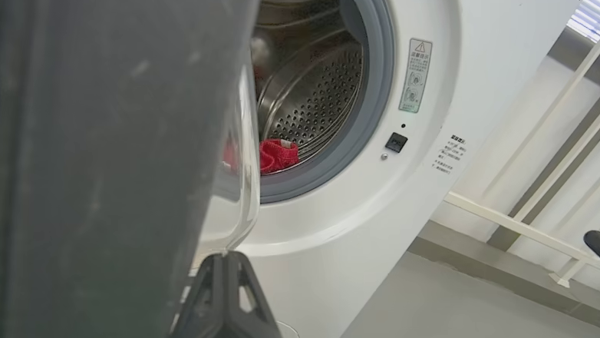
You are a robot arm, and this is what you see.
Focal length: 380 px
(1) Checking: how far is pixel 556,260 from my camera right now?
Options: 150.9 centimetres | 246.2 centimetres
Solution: 150.9 centimetres
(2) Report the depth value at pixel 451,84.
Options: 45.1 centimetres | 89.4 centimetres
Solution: 45.1 centimetres
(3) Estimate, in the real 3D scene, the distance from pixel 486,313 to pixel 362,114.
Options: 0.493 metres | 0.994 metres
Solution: 0.994 metres
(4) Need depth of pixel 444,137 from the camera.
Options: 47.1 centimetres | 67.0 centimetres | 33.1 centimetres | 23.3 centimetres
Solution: 47.1 centimetres
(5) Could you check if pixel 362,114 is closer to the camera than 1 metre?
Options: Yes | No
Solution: Yes
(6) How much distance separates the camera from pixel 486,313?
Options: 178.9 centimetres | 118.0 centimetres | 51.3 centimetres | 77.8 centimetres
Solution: 118.0 centimetres
